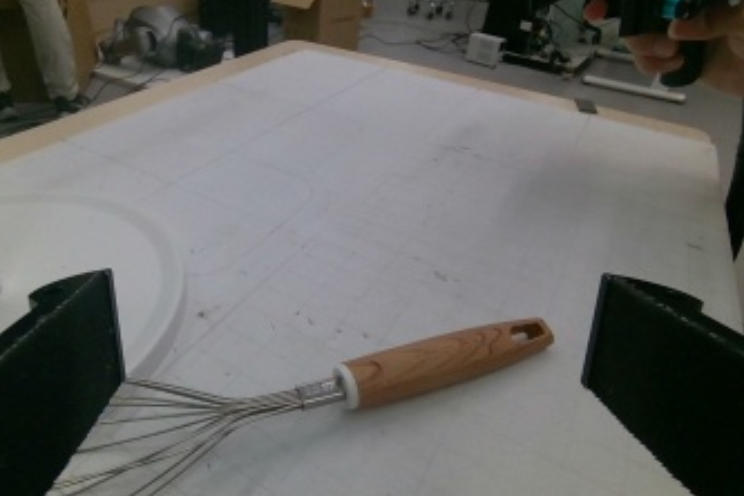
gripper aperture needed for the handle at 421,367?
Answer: Approximately 2.3 centimetres.
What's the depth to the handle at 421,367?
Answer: It's 22.2 centimetres away.
